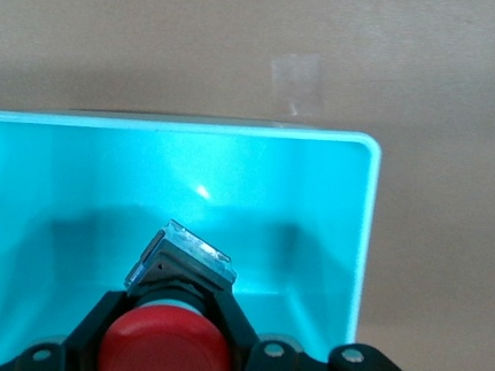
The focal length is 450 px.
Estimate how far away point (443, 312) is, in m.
0.247
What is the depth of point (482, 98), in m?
0.221
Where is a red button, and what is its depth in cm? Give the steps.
Pixel: (164, 356)
Opposite edges: (99, 360), (229, 360)
Span in the image = 229 - 99 = 130 px
Actual span ≈ 3.9 cm
Depth = focal length × actual span / span in the image = 450 × 3.9 / 130 = 13.5 cm
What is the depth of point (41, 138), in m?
0.222
